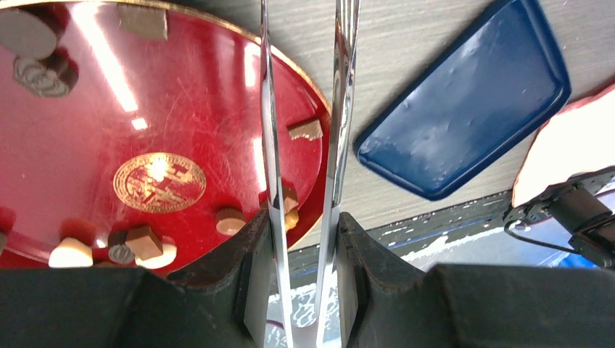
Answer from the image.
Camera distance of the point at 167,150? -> 239 mm
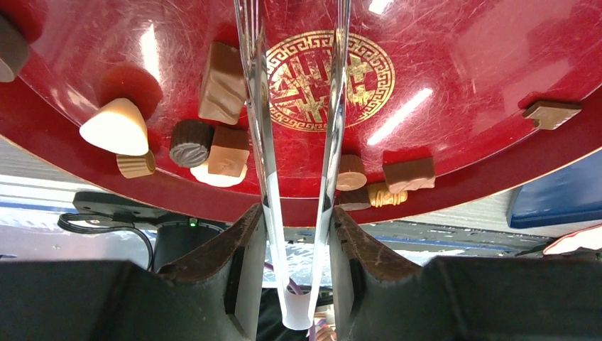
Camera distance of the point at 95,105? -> 160 mm
